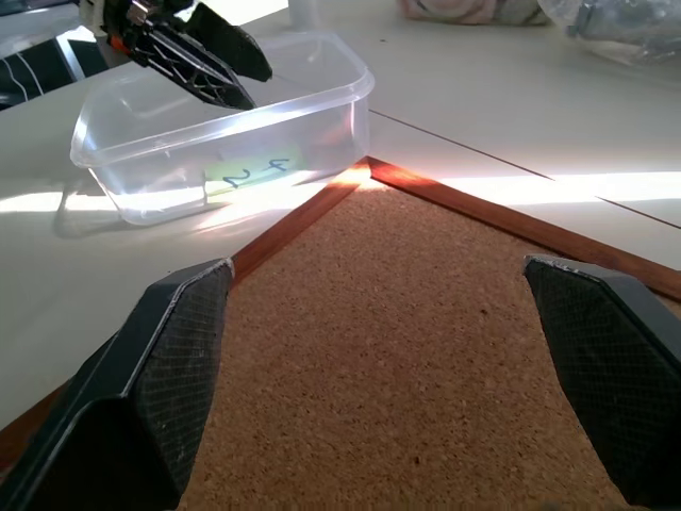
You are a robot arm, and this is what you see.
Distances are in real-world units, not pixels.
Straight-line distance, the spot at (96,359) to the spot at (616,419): 8.3 centimeters.
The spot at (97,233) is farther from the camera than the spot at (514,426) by 14.4 centimeters.
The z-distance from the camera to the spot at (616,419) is 6.8 centimeters.
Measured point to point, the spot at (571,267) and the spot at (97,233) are 30.8 centimeters apart.
